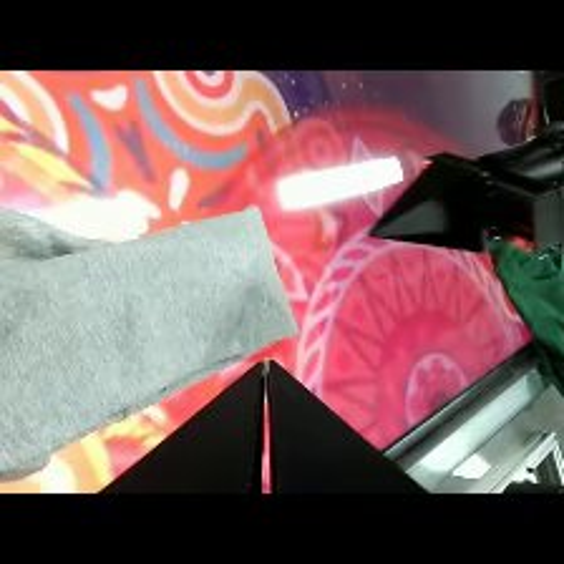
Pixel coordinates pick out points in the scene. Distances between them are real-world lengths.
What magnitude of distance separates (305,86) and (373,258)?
21.1 centimetres

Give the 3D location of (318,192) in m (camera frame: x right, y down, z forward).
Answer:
(0.061, -0.109, 0.667)

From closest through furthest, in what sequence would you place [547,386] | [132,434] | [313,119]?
[132,434]
[313,119]
[547,386]

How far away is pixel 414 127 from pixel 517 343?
1.203ft

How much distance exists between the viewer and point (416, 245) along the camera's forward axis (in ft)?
2.54

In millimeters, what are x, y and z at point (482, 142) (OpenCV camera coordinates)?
(336, -230, 928)

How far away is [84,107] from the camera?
49.7cm

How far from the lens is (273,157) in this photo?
63.0cm

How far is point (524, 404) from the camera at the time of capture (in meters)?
0.89

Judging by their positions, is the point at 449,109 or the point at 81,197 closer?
the point at 81,197

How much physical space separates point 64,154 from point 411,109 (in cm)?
50.8

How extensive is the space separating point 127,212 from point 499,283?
61.5cm

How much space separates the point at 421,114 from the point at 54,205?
552 mm

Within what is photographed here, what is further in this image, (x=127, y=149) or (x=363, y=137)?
(x=363, y=137)

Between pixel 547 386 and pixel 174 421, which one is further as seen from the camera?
pixel 547 386

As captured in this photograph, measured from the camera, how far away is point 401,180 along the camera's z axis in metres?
0.77

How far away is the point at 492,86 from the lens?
978mm

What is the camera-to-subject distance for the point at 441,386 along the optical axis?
778 mm

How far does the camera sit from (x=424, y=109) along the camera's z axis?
83.4 cm

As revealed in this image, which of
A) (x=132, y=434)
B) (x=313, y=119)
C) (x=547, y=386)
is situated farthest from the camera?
(x=547, y=386)

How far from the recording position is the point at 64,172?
18.77 inches

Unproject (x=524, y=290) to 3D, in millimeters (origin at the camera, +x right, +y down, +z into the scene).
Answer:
(401, -2, 925)

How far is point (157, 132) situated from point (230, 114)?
9.3cm
